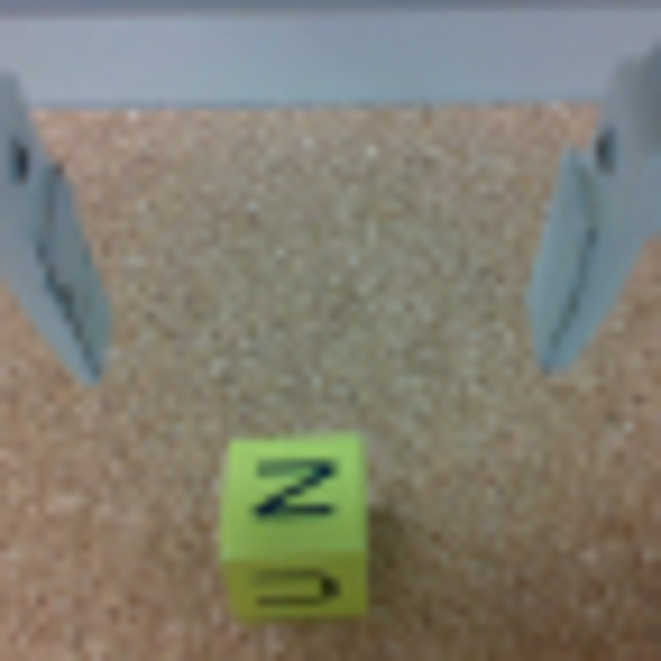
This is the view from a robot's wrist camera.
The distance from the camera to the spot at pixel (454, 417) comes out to 290 millimeters.
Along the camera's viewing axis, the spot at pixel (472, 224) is 340 millimeters out.
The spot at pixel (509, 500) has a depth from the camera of 271 millimeters.
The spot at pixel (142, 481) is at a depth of 281 millimeters.
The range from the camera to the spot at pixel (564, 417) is 288 millimeters.
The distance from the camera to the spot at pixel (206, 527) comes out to 270 millimeters.
